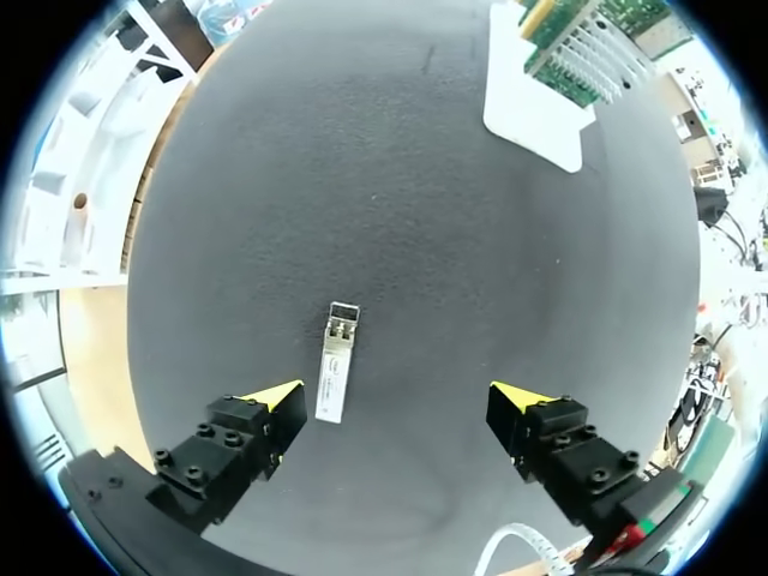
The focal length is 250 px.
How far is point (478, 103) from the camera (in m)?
0.127
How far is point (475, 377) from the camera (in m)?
0.136
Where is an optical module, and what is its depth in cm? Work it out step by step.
Pixel: (334, 377)
Endpoints: (320, 360), (349, 364)
Apparent size = √((349 − 320)² + (364 − 360)²) = 29 px
Physical size ≈ 1.5 cm
Depth = focal length × physical size ÷ apparent size = 250 × 1.5 ÷ 29 = 12.9 cm
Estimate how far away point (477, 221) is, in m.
0.131
